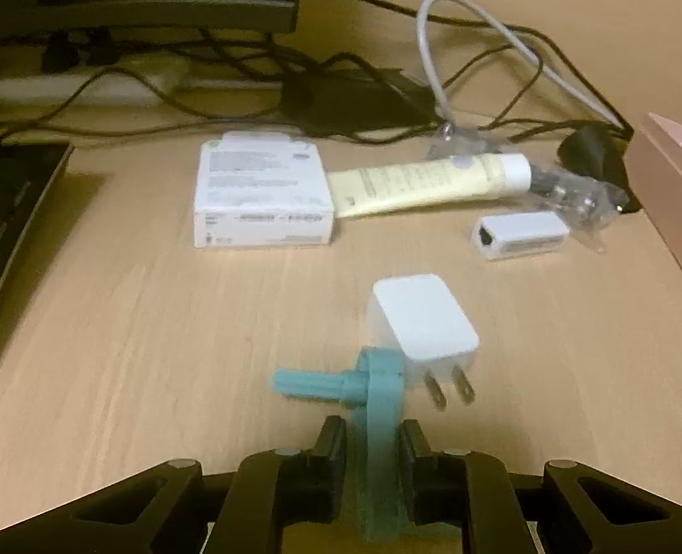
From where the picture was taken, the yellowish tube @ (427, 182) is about 27.2 cm away.
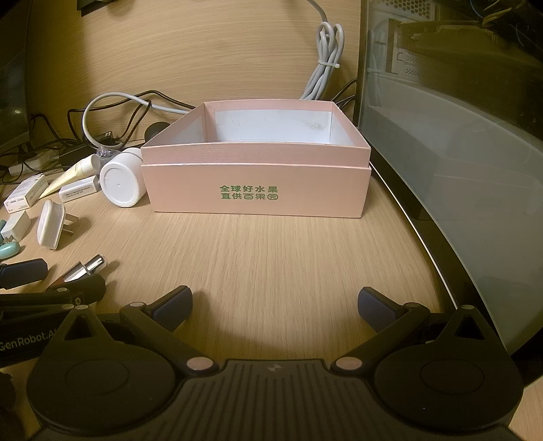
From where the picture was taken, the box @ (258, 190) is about 20.9 cm away.
